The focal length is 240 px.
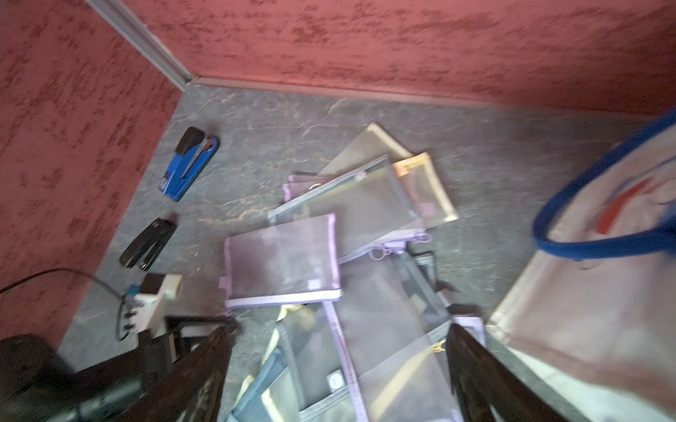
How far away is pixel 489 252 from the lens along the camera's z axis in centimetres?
34.7

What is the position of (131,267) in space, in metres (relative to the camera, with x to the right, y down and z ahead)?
(-0.388, 0.108, 0.454)

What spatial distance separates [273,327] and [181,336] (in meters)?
0.15

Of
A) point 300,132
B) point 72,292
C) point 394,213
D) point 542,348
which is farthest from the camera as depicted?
point 72,292

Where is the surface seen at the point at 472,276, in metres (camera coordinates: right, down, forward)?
(0.202, 0.094, 0.345)

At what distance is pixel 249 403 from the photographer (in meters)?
0.34

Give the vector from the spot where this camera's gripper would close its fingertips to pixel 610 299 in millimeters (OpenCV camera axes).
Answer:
(204, 13, 79)

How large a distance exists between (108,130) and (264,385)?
0.61m

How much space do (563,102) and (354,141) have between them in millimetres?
343

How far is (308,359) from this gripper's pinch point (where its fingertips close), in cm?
28.4

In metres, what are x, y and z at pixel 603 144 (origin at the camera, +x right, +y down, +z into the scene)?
(0.400, -0.087, 0.349)

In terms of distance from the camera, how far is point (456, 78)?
40.9 cm

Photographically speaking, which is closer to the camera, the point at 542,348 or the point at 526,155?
the point at 542,348

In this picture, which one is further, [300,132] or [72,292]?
[72,292]

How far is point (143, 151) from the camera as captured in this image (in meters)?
0.62

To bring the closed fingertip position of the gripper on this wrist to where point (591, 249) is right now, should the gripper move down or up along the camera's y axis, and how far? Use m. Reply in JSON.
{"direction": "up", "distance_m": 0.021}

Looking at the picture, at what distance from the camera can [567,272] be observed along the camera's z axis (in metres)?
0.25

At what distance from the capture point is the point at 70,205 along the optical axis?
50.4 centimetres

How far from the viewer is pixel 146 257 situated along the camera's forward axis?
480 mm

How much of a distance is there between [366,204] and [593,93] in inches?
14.66

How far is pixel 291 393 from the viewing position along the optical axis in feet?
1.05

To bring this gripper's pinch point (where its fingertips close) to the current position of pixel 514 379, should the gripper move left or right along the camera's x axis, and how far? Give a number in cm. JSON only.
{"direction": "right", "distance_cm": 5.1}

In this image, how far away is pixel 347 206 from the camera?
0.39 metres

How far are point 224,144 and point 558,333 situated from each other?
1.974 ft

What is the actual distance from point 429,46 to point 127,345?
2.381 feet

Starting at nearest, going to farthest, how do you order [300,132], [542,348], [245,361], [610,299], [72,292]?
[610,299], [542,348], [245,361], [300,132], [72,292]

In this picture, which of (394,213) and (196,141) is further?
(196,141)
